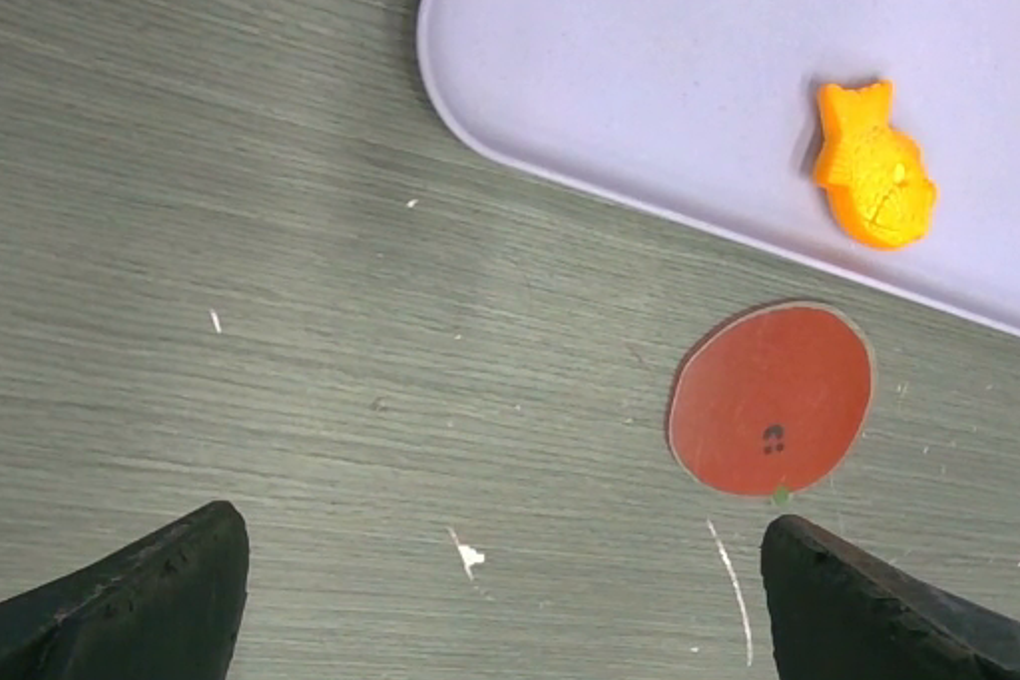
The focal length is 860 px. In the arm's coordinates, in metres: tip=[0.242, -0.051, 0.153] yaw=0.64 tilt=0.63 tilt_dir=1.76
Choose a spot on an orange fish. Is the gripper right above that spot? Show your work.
Orange fish: pixel (871, 164)
Spot straight below the gripper: (372, 348)
Gap right in the picture ~ 0.164 m
Gap up in the picture ~ 0.056 m
Picture right, in the arm's axes = (cos(yaw), sin(yaw)) = (cos(0.64), sin(0.64)) = (0.802, 0.597)
Picture up, in the arm's axes = (-sin(yaw), cos(yaw)) = (-0.597, 0.802)
Move = gap right * picture right + gap up * picture up = 0.164 * (0.802, 0.597) + 0.056 * (-0.597, 0.802) = (0.098, 0.143) m
Goal = tip + move = (0.242, -0.051) + (0.098, 0.143) = (0.340, 0.092) m
Distance to move = sqrt(0.098**2 + 0.143**2) = 0.173 m
Lined up (within 0.02 m)? 0.173 >= 0.02, so no
